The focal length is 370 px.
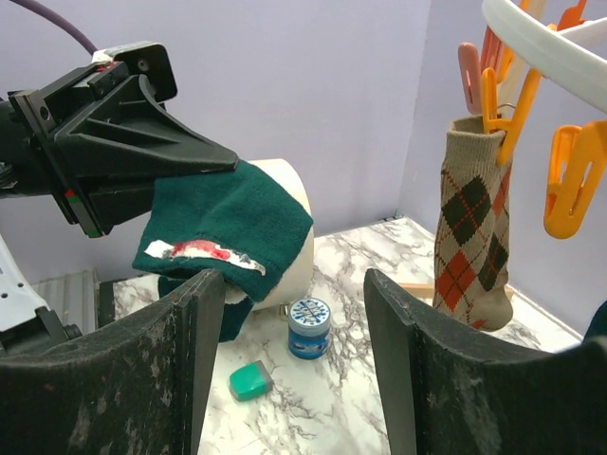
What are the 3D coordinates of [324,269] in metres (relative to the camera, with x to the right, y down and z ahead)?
(0.038, 0.081, 0.766)

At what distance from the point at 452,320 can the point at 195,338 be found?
7.2 cm

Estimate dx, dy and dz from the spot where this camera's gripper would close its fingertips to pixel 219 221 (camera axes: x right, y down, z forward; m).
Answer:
(-0.032, -0.023, 0.015)

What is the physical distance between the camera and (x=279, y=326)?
0.626m

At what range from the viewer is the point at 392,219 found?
0.985 m

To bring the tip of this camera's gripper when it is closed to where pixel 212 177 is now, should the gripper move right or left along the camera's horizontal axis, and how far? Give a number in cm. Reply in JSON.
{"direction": "left", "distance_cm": 3.9}

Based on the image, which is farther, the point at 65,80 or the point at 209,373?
the point at 65,80

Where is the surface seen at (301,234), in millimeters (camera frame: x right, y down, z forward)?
(-2, 2, 165)

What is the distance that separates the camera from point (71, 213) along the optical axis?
0.198 metres

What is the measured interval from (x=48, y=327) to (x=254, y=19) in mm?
565

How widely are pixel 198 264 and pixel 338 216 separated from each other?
803 mm

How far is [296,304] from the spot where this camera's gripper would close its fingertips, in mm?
433

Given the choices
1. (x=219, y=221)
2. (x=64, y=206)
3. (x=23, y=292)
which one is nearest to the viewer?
(x=219, y=221)

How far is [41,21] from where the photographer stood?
20.30 inches

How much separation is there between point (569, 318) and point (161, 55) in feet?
2.470

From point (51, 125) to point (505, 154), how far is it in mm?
250

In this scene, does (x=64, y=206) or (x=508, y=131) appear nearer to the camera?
(x=64, y=206)

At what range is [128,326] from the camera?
88mm

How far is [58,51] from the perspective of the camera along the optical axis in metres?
0.539

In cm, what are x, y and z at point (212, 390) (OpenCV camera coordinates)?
(-13.1, 22.3, 51.6)

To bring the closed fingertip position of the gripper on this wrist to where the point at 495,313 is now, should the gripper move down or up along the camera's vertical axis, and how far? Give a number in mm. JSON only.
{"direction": "down", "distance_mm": 50}

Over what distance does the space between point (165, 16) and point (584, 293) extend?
827mm

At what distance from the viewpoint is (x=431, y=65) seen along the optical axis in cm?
81.9

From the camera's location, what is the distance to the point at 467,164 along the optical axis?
9.07 inches

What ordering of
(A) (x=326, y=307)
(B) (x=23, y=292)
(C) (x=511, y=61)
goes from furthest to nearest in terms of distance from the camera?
(A) (x=326, y=307) → (B) (x=23, y=292) → (C) (x=511, y=61)

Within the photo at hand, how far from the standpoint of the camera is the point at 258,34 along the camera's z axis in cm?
65.6

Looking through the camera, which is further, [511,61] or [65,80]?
[511,61]
